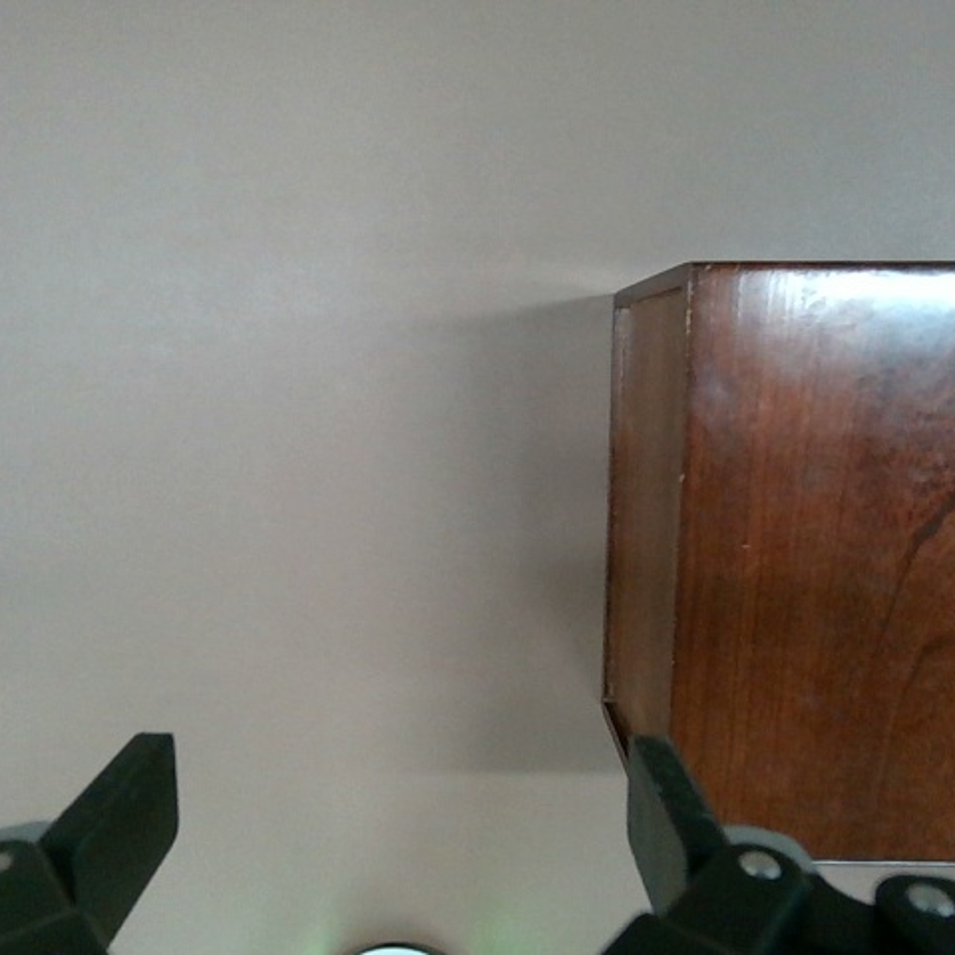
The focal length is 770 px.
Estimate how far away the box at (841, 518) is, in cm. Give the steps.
True size ≈ 34.0 cm
Opposite edges: (841, 265), (841, 858)
Size in the image = 858 − 265 = 593 px
Distance from the camera = focal length × true size / size in the image = 770 × 34.0 / 593 = 44.1 cm
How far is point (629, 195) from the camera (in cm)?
59.6
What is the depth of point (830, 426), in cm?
41.2
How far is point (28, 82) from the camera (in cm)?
59.3
